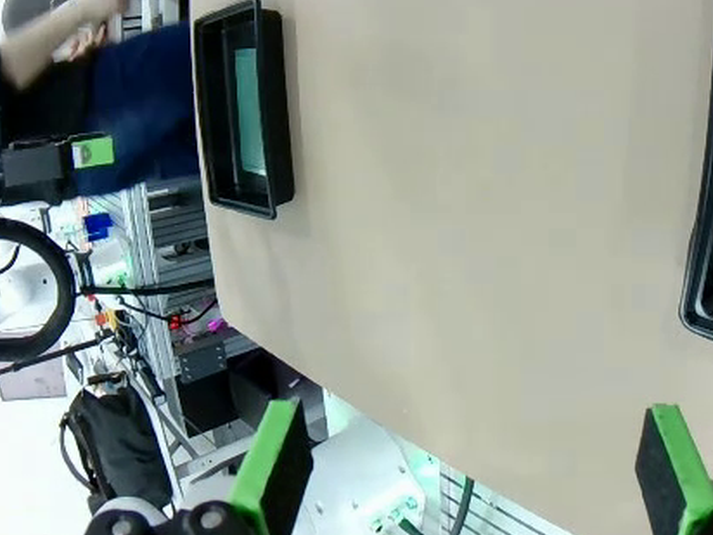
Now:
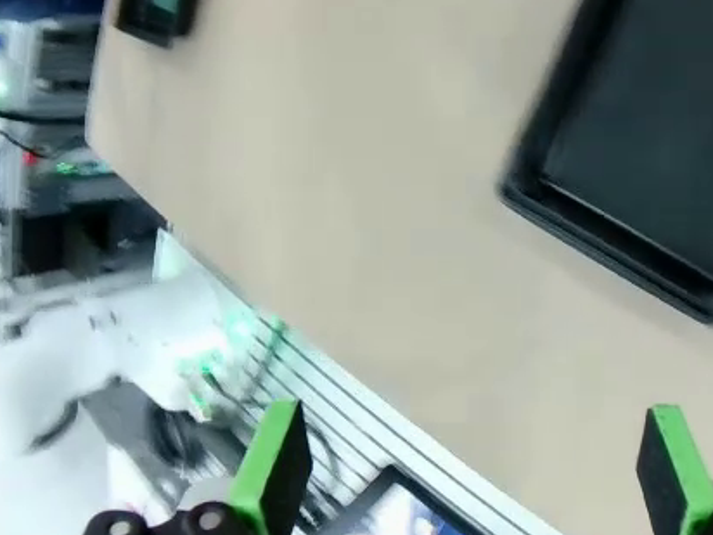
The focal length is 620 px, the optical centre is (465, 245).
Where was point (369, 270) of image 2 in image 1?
[553, 417]
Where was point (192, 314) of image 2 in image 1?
[374, 465]
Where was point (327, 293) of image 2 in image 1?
[512, 446]
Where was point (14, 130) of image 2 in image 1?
[150, 304]
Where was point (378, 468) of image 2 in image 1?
out of view
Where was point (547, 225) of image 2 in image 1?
out of view
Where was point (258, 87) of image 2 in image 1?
[379, 241]
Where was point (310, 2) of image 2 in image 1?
[406, 139]
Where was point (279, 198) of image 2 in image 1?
[434, 354]
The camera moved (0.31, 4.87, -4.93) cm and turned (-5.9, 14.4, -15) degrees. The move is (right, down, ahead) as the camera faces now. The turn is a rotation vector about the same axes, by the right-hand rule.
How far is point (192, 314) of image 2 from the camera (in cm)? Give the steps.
Same point in image 1: (374, 465)
Lens distortion: too large to triangulate
Estimated depth ≈ 74.4 cm
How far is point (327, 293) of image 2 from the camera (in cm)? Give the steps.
Same point in image 1: (512, 446)
Lens distortion: too large to triangulate
Estimated depth ≈ 46.0 cm
